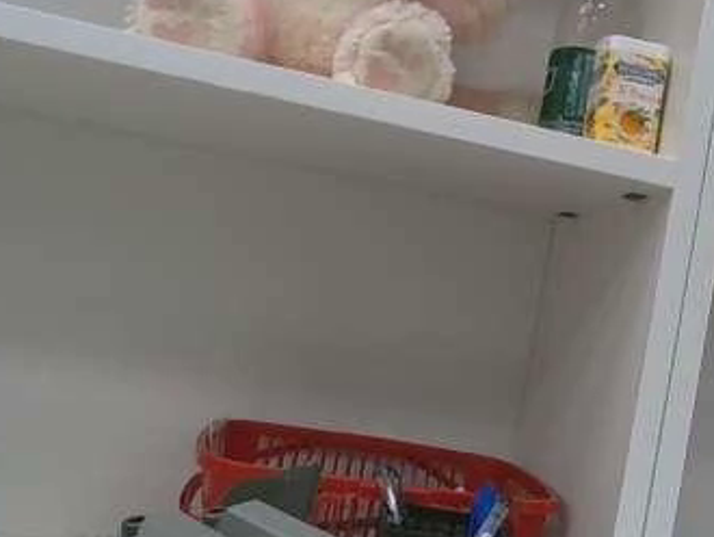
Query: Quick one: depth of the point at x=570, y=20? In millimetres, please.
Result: About 605 mm.
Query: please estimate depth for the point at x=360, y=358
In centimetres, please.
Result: About 72.1 cm.
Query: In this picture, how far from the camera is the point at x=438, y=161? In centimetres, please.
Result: About 56.7 cm.
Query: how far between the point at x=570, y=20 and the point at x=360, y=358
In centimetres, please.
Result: About 31.9 cm.
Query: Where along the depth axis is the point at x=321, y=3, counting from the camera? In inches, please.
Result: About 22.8 in.
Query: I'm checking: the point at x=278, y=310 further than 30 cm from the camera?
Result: Yes.
